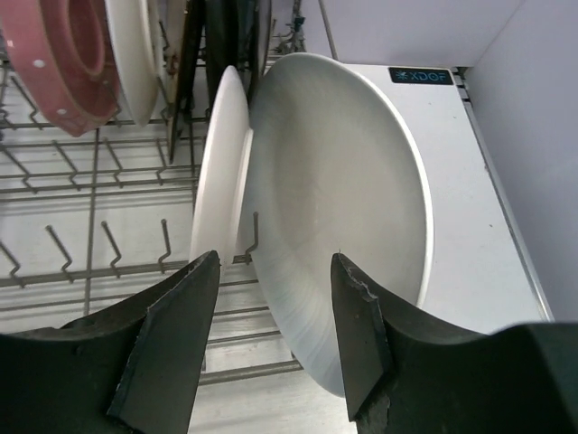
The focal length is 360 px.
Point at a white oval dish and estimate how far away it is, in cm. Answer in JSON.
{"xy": [338, 181], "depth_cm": 24.1}
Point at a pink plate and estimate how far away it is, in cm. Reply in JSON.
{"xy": [57, 40], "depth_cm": 29.1}
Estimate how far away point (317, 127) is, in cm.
26.2
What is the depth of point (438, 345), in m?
0.045
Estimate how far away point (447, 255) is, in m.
0.458
